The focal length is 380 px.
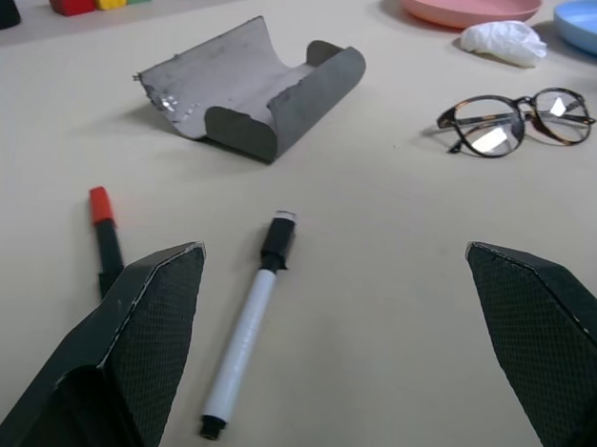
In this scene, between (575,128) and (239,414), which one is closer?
(239,414)

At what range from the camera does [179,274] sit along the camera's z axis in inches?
3.33

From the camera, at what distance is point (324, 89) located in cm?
28.7

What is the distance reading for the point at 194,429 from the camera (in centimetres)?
13.0

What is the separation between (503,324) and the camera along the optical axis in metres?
0.085

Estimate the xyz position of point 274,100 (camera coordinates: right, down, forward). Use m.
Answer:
(-0.015, -0.075, 0.226)

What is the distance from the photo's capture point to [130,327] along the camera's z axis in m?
0.062

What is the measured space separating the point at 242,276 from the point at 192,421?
66 millimetres

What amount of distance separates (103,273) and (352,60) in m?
0.254

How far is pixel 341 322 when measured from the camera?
0.529 feet

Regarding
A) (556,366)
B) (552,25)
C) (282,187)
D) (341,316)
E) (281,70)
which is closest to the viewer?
(556,366)

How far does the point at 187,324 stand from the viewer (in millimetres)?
86

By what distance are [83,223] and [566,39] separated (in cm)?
52.7

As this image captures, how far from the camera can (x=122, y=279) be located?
0.234 ft

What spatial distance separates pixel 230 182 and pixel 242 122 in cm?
4.0

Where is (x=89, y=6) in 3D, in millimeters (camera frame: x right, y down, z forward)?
(-287, -299, 507)

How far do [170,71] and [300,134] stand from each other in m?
0.109

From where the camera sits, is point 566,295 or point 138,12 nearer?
point 566,295

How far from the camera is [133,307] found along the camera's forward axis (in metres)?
0.064

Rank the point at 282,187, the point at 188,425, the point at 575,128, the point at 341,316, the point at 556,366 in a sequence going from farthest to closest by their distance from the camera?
the point at 575,128
the point at 282,187
the point at 341,316
the point at 188,425
the point at 556,366

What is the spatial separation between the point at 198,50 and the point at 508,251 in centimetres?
28.3

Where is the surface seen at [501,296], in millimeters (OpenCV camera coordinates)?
(47, 17, 85)

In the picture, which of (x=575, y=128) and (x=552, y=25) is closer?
(x=575, y=128)
